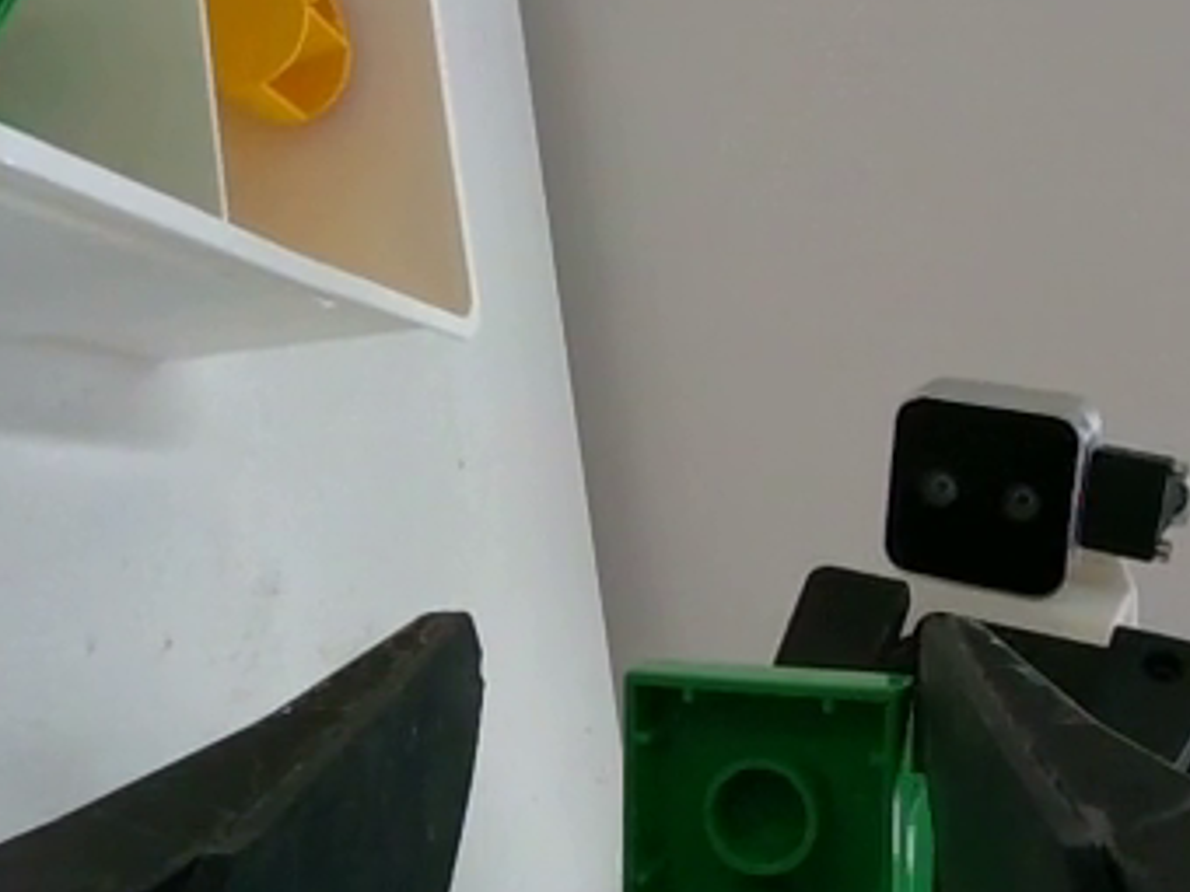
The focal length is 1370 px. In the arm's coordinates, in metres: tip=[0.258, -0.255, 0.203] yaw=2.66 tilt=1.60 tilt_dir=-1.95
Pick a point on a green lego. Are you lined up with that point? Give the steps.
Green lego: pixel (775, 799)
Spot straight below the gripper: (636, 658)
Gap right in the picture ≈ 0.015 m
Gap up in the picture ≈ -0.010 m
Picture right, in the arm's axes = (cos(yaw), sin(yaw)) = (cos(2.66), sin(2.66)) = (-0.886, 0.463)
Picture up, in the arm's axes = (-sin(yaw), cos(yaw)) = (-0.463, -0.886)
Move = gap right · picture right + gap up · picture up = 0.015 · (-0.886, 0.463) + (-0.010) · (-0.463, -0.886) = (-0.009, 0.016) m
New position = tip + move = (0.258, -0.255) + (-0.009, 0.016) = (0.249, -0.239) m
Distance to move = √((-0.009)² + 0.016²) = 0.018 m
Lined up (within 0.02 m)? 0.018 < 0.02, so yes
